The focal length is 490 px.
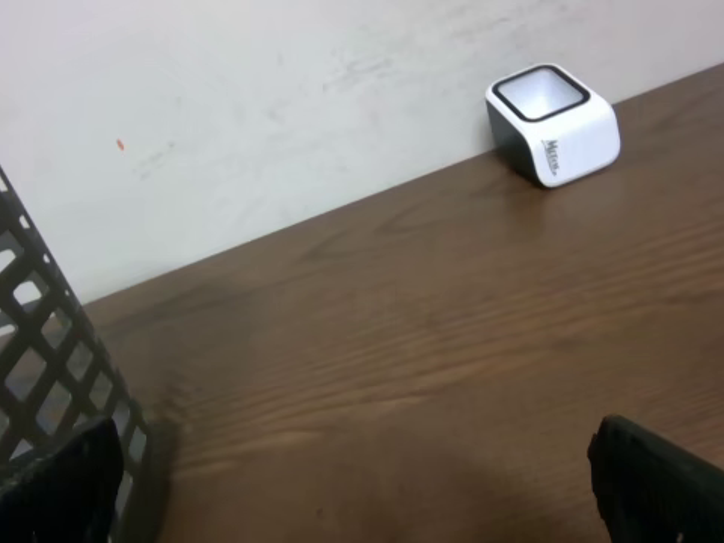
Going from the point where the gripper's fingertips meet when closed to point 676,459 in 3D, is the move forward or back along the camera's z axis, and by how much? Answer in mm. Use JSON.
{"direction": "back", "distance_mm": 21}

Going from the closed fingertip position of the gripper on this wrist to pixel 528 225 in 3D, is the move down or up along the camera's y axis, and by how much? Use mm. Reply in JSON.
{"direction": "up", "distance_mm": 76}

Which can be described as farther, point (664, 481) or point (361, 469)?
point (361, 469)

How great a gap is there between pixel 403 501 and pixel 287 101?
17.34 inches

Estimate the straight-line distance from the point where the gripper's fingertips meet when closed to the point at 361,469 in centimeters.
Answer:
21.5

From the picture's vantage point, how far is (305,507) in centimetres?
28.4

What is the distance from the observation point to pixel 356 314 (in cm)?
42.4

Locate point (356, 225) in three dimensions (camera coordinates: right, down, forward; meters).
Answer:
(-0.007, -0.053, 0.568)

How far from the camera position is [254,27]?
516mm

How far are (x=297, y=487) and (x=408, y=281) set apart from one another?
0.673 feet

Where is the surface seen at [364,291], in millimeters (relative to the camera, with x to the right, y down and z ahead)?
(2, 19, 450)

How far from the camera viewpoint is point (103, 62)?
1.694 ft

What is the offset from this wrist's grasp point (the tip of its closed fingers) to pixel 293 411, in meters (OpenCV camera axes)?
(-0.047, 0.067, 0.258)

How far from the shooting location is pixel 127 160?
0.566m

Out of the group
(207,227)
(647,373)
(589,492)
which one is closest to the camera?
(589,492)

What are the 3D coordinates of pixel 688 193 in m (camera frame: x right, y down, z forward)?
(0.269, -0.064, 0.407)

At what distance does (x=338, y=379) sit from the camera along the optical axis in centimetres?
36.5

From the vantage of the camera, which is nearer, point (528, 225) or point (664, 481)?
point (664, 481)

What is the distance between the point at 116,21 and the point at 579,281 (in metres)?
0.512

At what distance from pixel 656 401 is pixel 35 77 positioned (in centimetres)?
63.4

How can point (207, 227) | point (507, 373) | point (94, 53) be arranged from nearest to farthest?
point (507, 373) → point (94, 53) → point (207, 227)

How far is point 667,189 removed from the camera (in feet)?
1.379

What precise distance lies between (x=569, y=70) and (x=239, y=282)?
1.480 feet

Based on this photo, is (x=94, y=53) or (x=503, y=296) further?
(x=94, y=53)

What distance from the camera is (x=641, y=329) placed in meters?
0.309

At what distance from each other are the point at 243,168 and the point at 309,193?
86 millimetres

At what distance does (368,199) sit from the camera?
619mm
